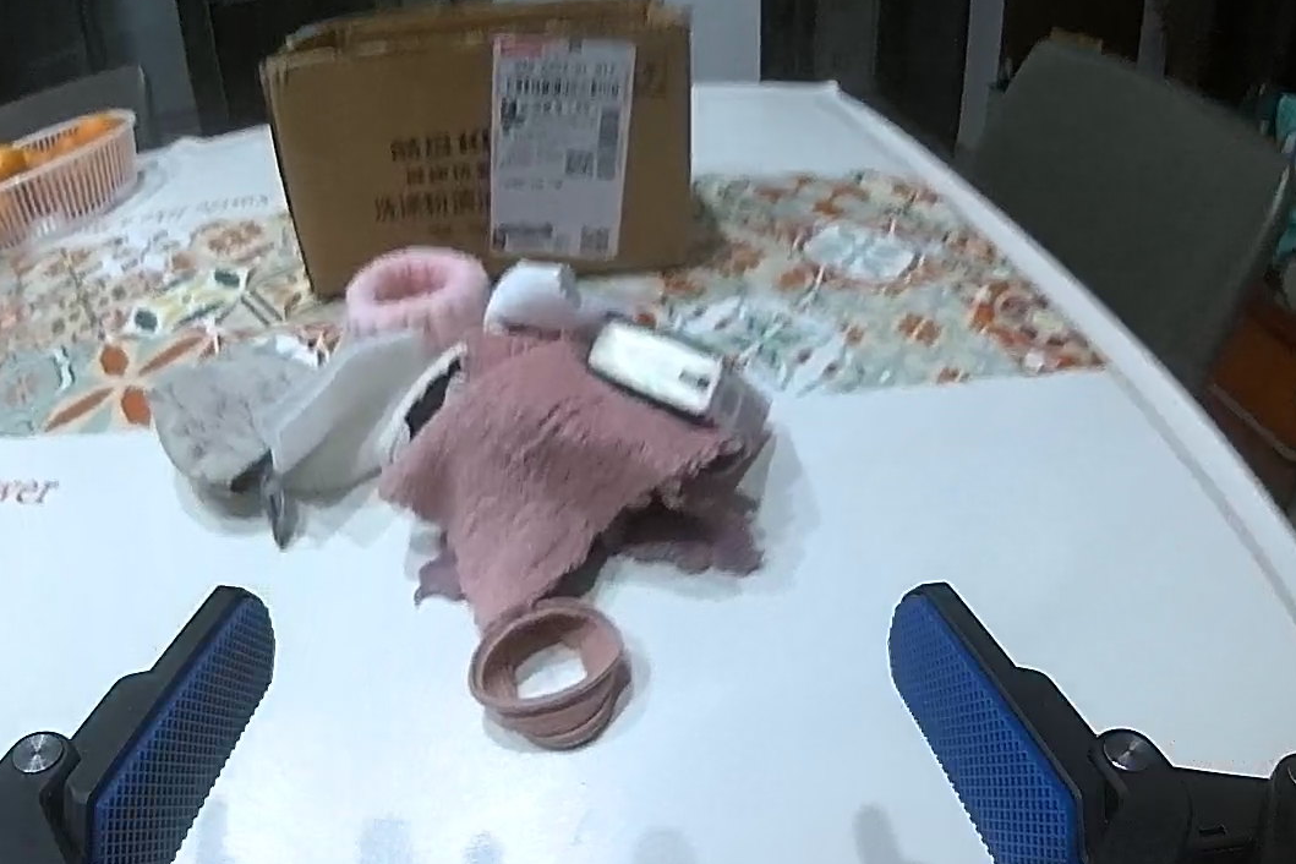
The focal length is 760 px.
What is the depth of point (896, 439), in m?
0.310
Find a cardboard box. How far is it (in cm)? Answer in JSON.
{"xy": [503, 131], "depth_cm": 38.6}
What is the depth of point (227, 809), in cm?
18.6
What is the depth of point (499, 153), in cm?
39.3
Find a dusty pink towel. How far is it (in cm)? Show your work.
Location: (537, 463)
Endpoints: (389, 499), (717, 429)
Size in the image = √((717 - 389)² + (499 - 429)²) = 335 px
Physical size ≈ 11.5 cm
Distance from the camera = focal length · physical size / size in the image = 760 · 11.5 / 335 = 26.1 cm
